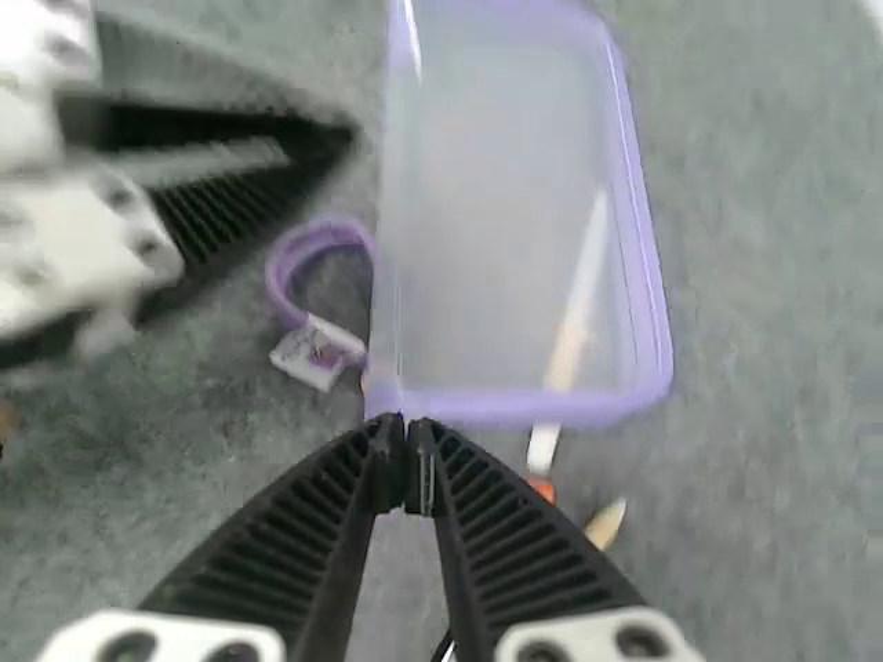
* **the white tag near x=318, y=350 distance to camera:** 0.275 m
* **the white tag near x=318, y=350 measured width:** 0.029 m
